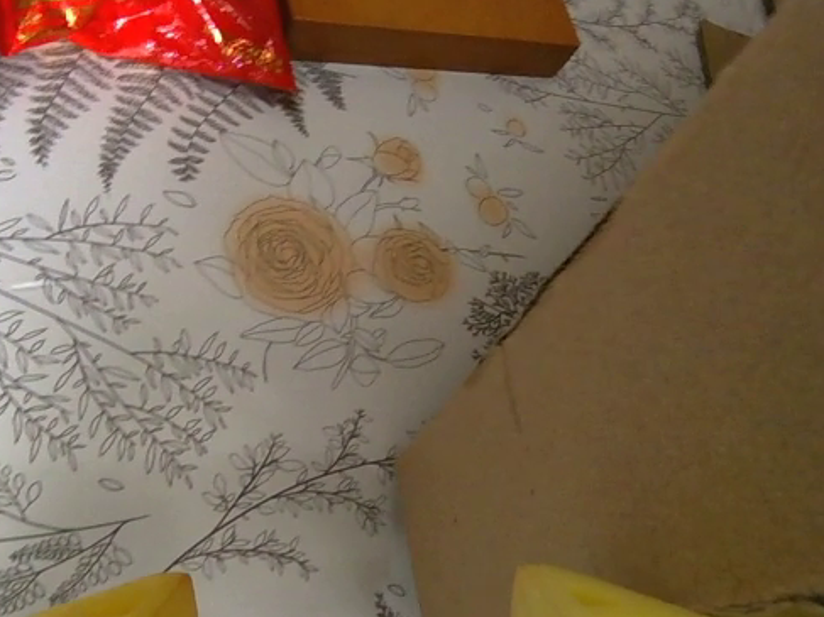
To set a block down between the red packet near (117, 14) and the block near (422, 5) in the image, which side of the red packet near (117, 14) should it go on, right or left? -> right
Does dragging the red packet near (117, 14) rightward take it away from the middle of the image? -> no
